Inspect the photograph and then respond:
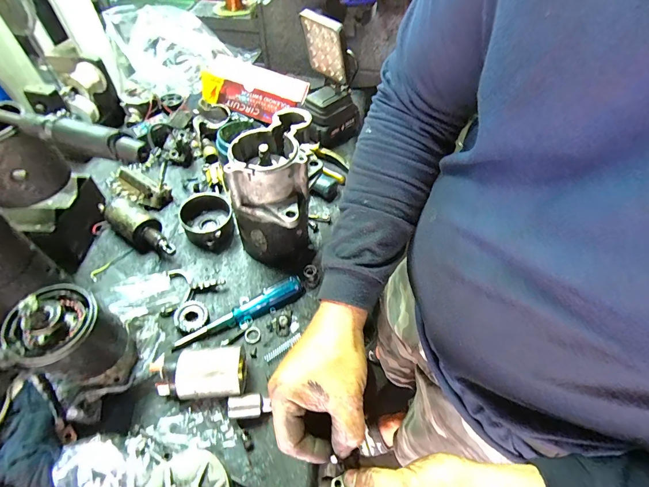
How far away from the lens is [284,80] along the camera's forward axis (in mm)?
707

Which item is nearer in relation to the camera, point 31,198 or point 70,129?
point 70,129

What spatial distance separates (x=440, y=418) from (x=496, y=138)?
39.0 cm

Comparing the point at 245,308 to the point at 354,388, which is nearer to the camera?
the point at 354,388

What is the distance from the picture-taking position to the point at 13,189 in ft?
1.12

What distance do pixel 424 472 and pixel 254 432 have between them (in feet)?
0.70

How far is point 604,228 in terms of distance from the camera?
167mm

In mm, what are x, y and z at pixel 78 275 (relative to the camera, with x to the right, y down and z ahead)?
(-361, 47, 474)

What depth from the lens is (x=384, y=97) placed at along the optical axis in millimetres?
331

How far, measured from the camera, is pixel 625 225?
157 millimetres

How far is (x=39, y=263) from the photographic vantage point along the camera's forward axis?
1.322 ft

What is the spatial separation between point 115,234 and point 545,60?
0.58 m

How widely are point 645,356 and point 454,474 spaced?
154mm

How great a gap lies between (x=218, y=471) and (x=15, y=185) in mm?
367

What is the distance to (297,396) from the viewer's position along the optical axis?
26.7cm

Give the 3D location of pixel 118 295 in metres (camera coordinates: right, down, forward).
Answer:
(-0.280, 0.071, 0.440)

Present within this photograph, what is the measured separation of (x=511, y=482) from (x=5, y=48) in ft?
4.55

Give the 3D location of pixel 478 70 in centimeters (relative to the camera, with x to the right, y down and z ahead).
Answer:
(11.9, -13.4, 25.1)

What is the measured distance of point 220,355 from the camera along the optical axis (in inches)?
15.07

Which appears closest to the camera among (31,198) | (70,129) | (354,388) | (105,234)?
(354,388)

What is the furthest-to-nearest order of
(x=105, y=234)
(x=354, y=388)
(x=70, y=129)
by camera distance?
(x=105, y=234) → (x=70, y=129) → (x=354, y=388)

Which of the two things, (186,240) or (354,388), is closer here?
(354,388)

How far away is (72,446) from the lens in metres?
0.32
